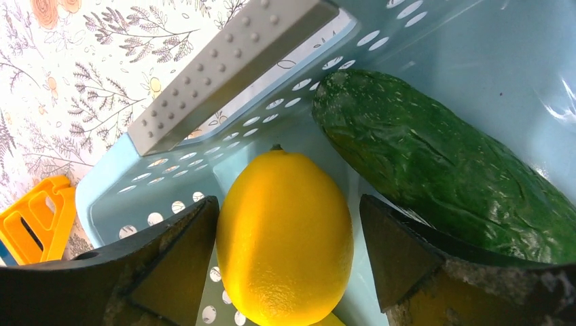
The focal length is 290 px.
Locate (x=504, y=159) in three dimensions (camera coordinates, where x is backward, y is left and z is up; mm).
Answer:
(-94, -69, 2)

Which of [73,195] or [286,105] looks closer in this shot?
[286,105]

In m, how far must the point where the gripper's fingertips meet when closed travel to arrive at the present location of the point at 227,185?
0.064

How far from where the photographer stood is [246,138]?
0.162 metres

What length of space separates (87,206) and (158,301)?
0.074m

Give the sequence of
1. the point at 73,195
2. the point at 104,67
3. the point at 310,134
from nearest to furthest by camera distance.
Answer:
the point at 310,134
the point at 104,67
the point at 73,195

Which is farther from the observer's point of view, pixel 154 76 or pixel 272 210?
pixel 154 76

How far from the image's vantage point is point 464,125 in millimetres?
98

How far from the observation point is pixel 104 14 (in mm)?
211

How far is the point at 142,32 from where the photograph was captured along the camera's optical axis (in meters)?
0.198

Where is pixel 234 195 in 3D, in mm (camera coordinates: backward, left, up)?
(-130, 25, -13)

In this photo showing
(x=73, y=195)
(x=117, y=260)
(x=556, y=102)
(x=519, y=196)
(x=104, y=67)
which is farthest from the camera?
(x=73, y=195)

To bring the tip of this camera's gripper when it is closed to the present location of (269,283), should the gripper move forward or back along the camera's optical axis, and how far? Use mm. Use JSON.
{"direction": "back", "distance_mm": 34}

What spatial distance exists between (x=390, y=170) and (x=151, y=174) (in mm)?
101

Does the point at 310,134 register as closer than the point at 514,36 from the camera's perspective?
No

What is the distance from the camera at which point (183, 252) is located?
0.100 metres

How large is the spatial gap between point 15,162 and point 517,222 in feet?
1.582

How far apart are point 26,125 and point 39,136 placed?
0.86 inches

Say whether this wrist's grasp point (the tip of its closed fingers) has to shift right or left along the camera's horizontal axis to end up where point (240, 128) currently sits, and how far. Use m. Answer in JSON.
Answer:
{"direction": "left", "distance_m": 0.022}

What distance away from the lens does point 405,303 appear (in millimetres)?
91

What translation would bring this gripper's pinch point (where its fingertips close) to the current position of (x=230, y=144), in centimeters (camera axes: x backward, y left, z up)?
(-0.3, 3.0, 3.0)

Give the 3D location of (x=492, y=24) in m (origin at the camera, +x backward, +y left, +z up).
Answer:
(-0.112, -0.078, 0.055)

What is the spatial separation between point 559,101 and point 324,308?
4.80 inches

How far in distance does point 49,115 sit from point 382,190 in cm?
32.8

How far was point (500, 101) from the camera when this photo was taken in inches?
4.66

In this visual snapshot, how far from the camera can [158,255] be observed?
0.084 m

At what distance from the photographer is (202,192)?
18.6 centimetres
